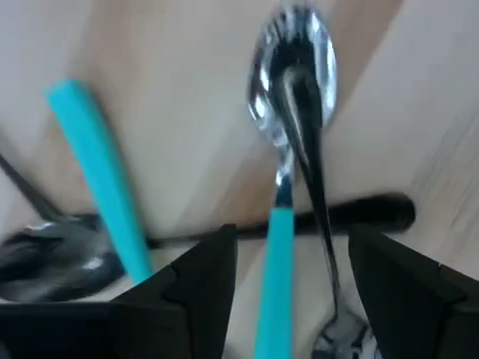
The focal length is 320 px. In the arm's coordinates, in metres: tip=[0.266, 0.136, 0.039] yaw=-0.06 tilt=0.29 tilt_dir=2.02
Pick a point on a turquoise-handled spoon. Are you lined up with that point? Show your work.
Turquoise-handled spoon: pixel (280, 249)
Where the gripper would land: (299, 213)
Gap right in the picture: about -0.008 m
Gap up in the picture: about -0.015 m
Picture right, in the arm's axes = (cos(yaw), sin(yaw)) = (cos(-0.06), sin(-0.06)) = (0.998, -0.060)
Picture up, in the arm's axes = (-sin(yaw), cos(yaw)) = (0.060, 0.998)
Move = gap right * picture right + gap up * picture up = -0.008 * (0.998, -0.060) + (-0.015) * (0.060, 0.998) = (-0.009, -0.014) m
New position = tip + move = (0.266, 0.136) + (-0.009, -0.014) = (0.257, 0.122) m
Distance to move = sqrt((-0.009)^2 + (-0.014)^2) = 0.017 m
Lined up (within 0.02 m)? 0.017 < 0.02, so yes
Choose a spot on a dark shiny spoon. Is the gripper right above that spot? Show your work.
Dark shiny spoon: pixel (312, 170)
Where the gripper would land: (299, 213)
Gap right in the picture: about 0.006 m
Gap up in the picture: about 0.021 m
Picture right, in the arm's axes = (cos(yaw), sin(yaw)) = (cos(-0.06), sin(-0.06)) = (0.998, -0.060)
Picture up, in the arm's axes = (-sin(yaw), cos(yaw)) = (0.060, 0.998)
Move = gap right * picture right + gap up * picture up = 0.006 * (0.998, -0.060) + 0.021 * (0.060, 0.998) = (0.007, 0.021) m
New position = tip + move = (0.266, 0.136) + (0.007, 0.021) = (0.273, 0.157) m
Distance to move = sqrt(0.007^2 + 0.021^2) = 0.022 m
Lined up (within 0.02 m)? 0.022 >= 0.02, so no
